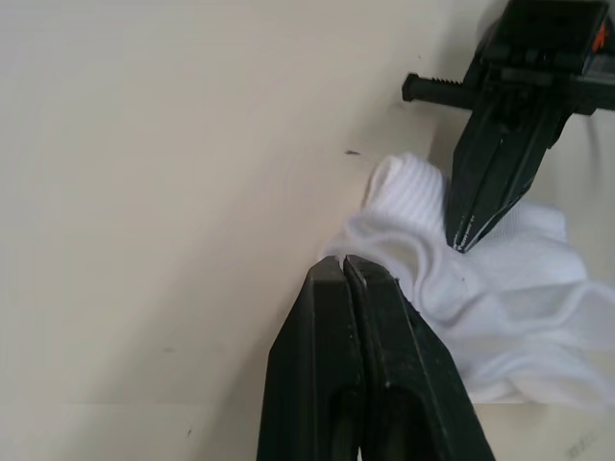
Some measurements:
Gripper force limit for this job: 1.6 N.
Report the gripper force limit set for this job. 1.6 N
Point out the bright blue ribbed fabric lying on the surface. The ribbed fabric on the surface is white, not bright blue.
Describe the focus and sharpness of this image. The image is somewhat soft and grainy, with the white fabric looking blurry in places.
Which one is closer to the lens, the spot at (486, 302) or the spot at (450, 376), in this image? The spot at (450, 376) is the nearer one.
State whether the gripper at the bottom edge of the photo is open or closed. It looks closed, with its two black fingers together.
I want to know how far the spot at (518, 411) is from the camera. 4.9 inches, roughly.
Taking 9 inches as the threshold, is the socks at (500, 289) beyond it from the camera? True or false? False
